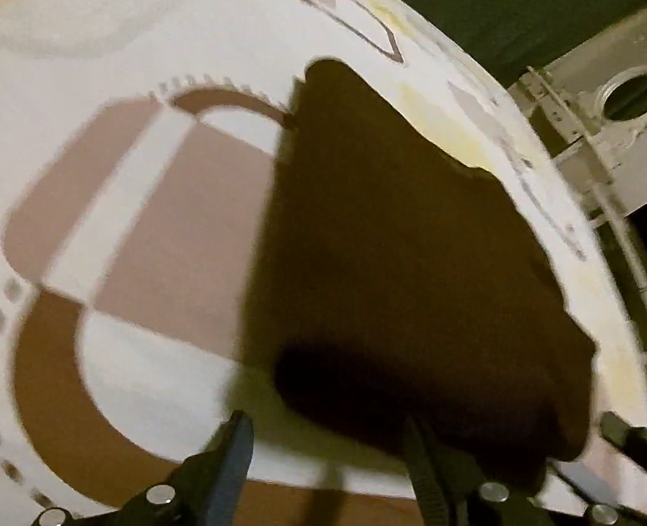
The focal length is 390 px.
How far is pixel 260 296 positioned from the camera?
0.444ft

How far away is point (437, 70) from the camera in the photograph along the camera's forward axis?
611 mm

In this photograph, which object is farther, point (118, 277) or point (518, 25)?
point (518, 25)

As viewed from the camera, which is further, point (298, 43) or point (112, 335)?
point (298, 43)

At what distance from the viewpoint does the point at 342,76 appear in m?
0.259

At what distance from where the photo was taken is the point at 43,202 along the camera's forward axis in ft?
0.338

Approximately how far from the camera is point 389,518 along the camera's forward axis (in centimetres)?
11.3

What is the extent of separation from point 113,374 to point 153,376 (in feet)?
0.038

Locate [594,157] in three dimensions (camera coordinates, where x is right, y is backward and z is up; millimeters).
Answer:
(1600, -1845, 706)

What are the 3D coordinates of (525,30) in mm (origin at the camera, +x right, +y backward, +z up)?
(1482, -2253, 1843)

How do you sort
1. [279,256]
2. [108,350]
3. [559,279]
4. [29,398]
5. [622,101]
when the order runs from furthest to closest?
1. [622,101]
2. [559,279]
3. [279,256]
4. [108,350]
5. [29,398]

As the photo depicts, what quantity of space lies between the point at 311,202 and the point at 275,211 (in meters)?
0.016

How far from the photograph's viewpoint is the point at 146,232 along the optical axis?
122 mm

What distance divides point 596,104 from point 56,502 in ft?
10.608

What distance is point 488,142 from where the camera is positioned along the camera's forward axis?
512mm

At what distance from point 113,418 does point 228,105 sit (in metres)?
0.162

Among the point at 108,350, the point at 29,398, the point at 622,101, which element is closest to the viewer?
the point at 29,398

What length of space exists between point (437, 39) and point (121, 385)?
3.755 feet

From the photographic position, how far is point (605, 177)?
1.834 meters

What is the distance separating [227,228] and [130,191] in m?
0.040

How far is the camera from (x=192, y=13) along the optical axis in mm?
229

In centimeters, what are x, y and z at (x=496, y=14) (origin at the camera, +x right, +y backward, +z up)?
(121.6, -218.7, 188.2)
